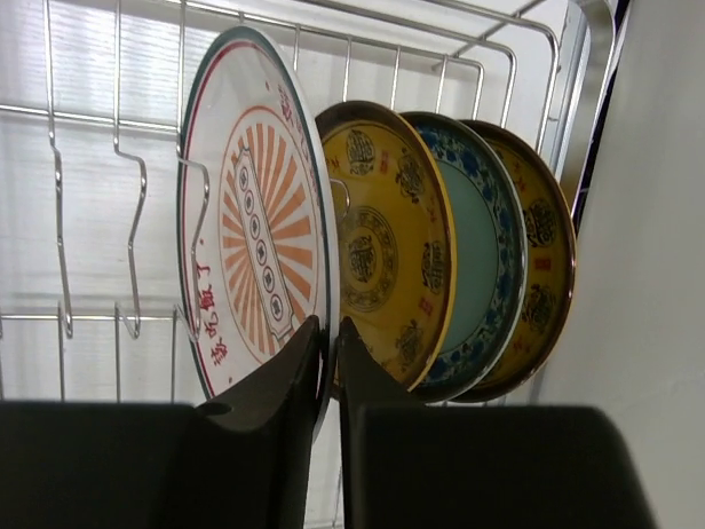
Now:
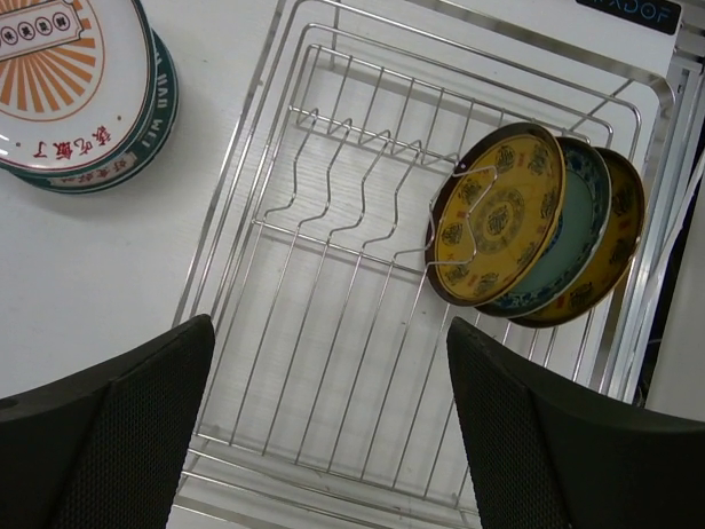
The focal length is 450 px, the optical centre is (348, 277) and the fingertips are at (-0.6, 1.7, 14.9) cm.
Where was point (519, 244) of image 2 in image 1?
[396, 315]
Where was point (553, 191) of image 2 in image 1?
[438, 248]
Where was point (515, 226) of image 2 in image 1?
[388, 281]
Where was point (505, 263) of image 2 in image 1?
[381, 334]
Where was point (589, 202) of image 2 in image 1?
[494, 238]
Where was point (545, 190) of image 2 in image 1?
[426, 237]
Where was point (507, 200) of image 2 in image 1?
[371, 229]
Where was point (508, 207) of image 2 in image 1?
[374, 242]
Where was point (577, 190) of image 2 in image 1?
[473, 217]
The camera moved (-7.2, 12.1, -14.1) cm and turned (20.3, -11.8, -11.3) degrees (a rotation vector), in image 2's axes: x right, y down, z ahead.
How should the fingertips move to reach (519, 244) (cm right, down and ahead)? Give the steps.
In image 1: (396, 315)
Lens distortion: small
Without the rotation = (396, 315) rotated by (-20.3, 11.8, 11.3) degrees = (477, 514)
Shift in y = 514 - 244 = 270 px
Pixels from centre = 514 - 277 = 237 px
Depth = (focal length * move down - pixels from centre * move ahead) / shift = (450 * 12.1 - 237 * (-14.1)) / 270 = (5445 - (-3341.7)) / 270 = 8786.7 / 270 = 32.5 cm
Right of the camera = (x - centre x) * depth / focal length = (519 - 348) * 32.5 / 450 = 12.3 cm
Down from the camera = (y - centre y) * depth / focal length = (244 - 277) * 32.5 / 450 = -2.4 cm
Offset = (right, down, depth) - fingertips = (12.3, -2.4, 32.5) - (-0.6, 1.7, 14.9) = (12.9, -4.1, 17.6) cm
If I closed now, would that point be between the fingertips? no
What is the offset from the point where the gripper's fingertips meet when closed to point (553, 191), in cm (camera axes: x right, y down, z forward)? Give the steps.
In image 1: (438, 248)
Lens distortion: small
Without the rotation = (438, 248) rotated by (-20.3, 11.8, 11.3) degrees = (535, 446)
Shift in y = 446 - 191 = 255 px
Pixels from centre = 446 - 277 = 169 px
Depth = (focal length * move down - pixels from centre * move ahead) / shift = (450 * 12.1 - 169 * (-14.1)) / 255 = (5445 - (-2382.9)) / 255 = 7827.9 / 255 = 30.7 cm
Right of the camera = (x - centre x) * depth / focal length = (553 - 348) * 30.7 / 450 = 14.0 cm
Down from the camera = (y - centre y) * depth / focal length = (191 - 277) * 30.7 / 450 = -5.9 cm
Offset = (right, down, depth) - fingertips = (14.0, -5.9, 30.7) - (-0.6, 1.7, 14.9) = (14.6, -7.6, 15.8) cm
If I closed now, would that point be between the fingertips? no
